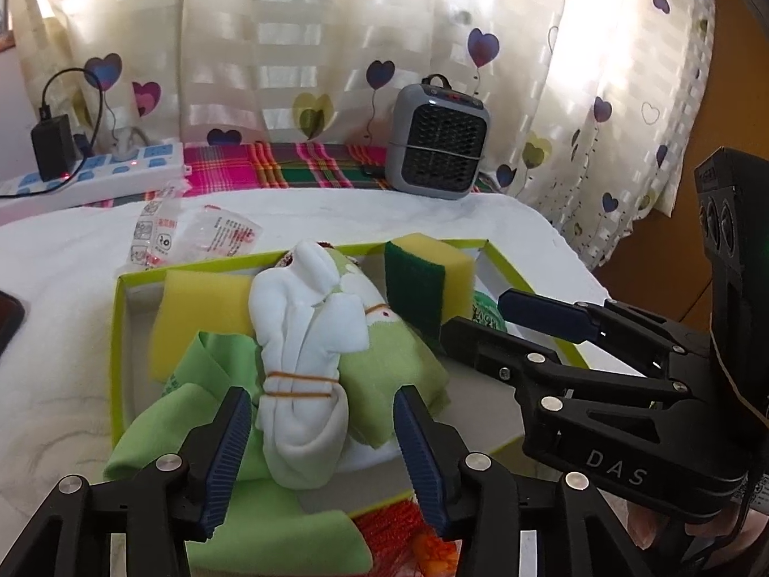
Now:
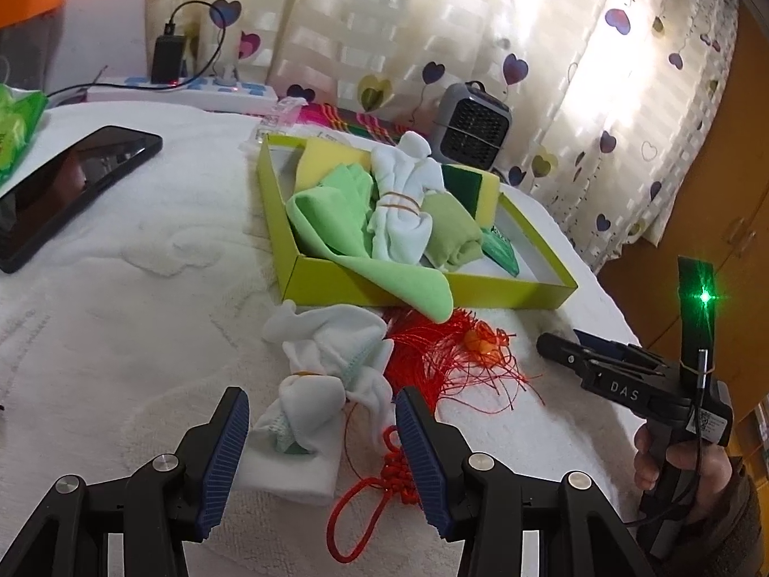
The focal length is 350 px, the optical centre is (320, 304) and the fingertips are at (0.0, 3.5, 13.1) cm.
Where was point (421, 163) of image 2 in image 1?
[323, 307]
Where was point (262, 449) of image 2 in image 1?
out of view
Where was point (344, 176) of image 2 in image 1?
[200, 359]
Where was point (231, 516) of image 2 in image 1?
out of view
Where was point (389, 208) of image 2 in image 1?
[276, 399]
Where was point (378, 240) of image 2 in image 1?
[266, 454]
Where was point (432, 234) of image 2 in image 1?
[351, 420]
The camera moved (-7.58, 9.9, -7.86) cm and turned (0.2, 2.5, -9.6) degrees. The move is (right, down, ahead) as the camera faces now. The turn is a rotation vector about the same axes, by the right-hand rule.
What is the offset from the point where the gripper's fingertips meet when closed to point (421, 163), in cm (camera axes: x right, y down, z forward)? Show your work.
Same point in image 1: (323, 307)
Lens distortion: too large to triangulate
Depth by eye ≈ 22.2 cm
Right of the camera ≈ 7.1 cm
Down from the camera ≈ -9.8 cm
Offset = (right, down, depth) - fingertips = (7.1, -9.8, 22.2) - (0.0, 3.5, 13.1) = (7.1, -13.3, 9.1) cm
Between the fingers? no
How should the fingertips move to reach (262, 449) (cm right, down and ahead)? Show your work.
Same point in image 1: out of view, so can't triangulate
Depth by eye ≈ 11.7 cm
Right of the camera ≈ -2.1 cm
Down from the camera ≈ 5.2 cm
Offset = (right, down, depth) - fingertips = (-2.1, 5.2, 11.7) - (0.0, 3.5, 13.1) = (-2.1, 1.7, -1.4) cm
Between the fingers? maybe
